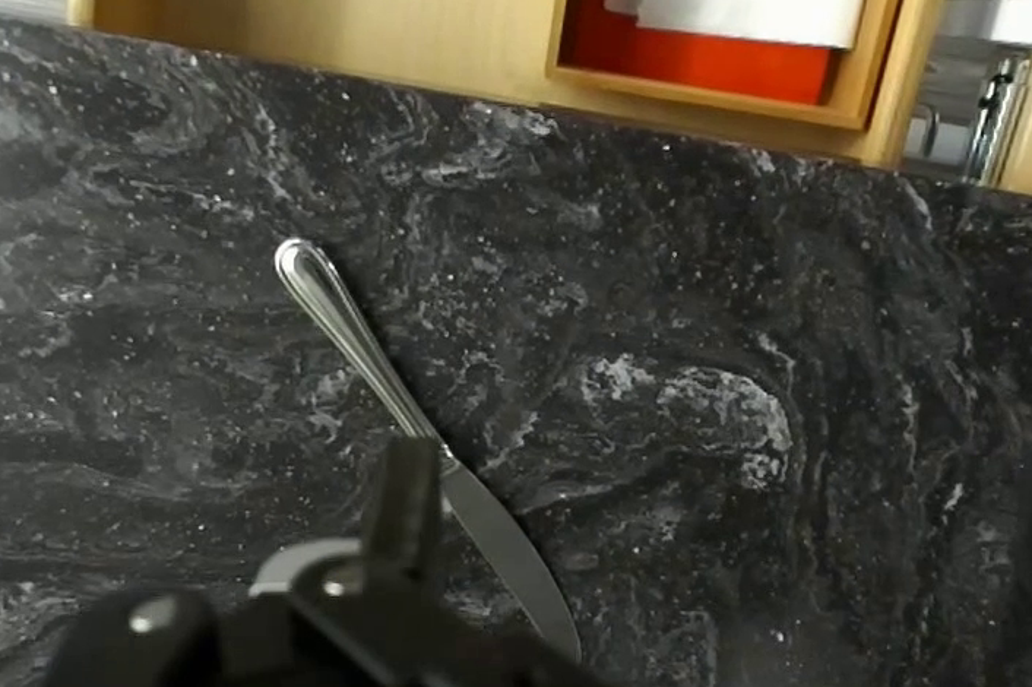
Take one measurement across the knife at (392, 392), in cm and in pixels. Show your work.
True span ≈ 22.5 cm
Opposite edges: (284, 241), (579, 655)
Apparent span = √((579 − 284)² + (655 − 241)²) = 508 px
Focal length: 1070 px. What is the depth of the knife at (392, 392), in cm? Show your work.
Distance from the camera = focal length × true span ÷ apparent span = 1070 × 22.5 ÷ 508 = 47.4 cm
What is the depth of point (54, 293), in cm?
43.9
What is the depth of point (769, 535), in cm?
46.8
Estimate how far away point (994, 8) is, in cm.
49.6
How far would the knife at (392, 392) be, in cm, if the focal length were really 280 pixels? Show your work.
Distance from the camera = focal length × true span ÷ apparent span = 280 × 22.5 ÷ 508 = 12.4 cm
